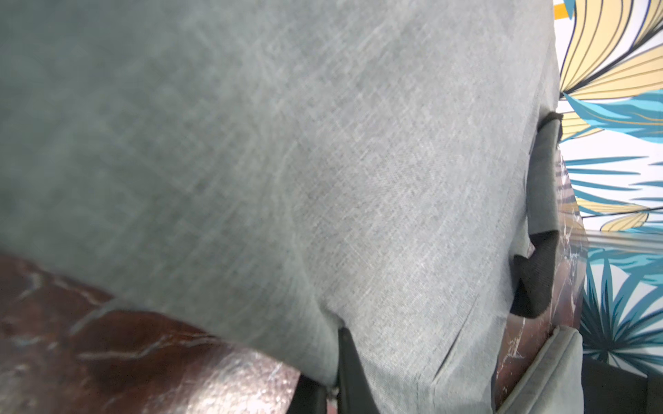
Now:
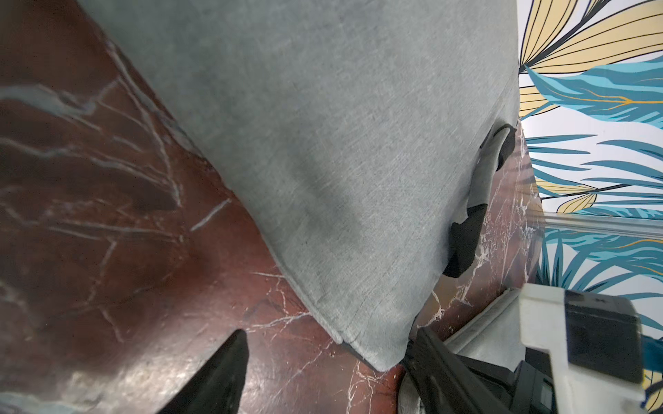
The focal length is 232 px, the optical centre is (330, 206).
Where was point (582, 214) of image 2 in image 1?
[631, 233]
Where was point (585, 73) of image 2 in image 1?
[634, 98]
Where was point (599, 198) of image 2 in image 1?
[651, 217]
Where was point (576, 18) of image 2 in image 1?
[624, 46]
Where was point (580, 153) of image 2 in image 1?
[629, 174]
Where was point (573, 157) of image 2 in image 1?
[621, 177]
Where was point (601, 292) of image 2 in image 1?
[660, 322]
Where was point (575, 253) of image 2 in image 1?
[626, 275]
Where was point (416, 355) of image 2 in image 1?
on the gripper
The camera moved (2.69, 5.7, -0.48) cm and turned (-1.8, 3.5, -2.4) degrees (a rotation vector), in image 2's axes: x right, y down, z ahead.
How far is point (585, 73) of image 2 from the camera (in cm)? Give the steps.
Same point in image 1: (634, 98)
Lens distortion: small, but non-square pixels can throw off triangulation
Depth by eye ≈ 37.0 cm
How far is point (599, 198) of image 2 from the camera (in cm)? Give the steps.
Same point in image 1: (651, 217)
Lens distortion: small
With the camera's turn undone = (651, 217) rotated by (1.8, -3.5, 2.4) degrees = (612, 221)
Disparity in y = 221 − 198 = 23 px
Pixels from centre = 221 − 206 = 15 px
Depth = (focal length × move down − pixels from centre × move ahead) ÷ disparity = (232 × 5.7 − 15 × (-0.48)) ÷ 23 = (1322.4 − (-7.2)) ÷ 23 = 1329.6 ÷ 23 = 57.8 cm
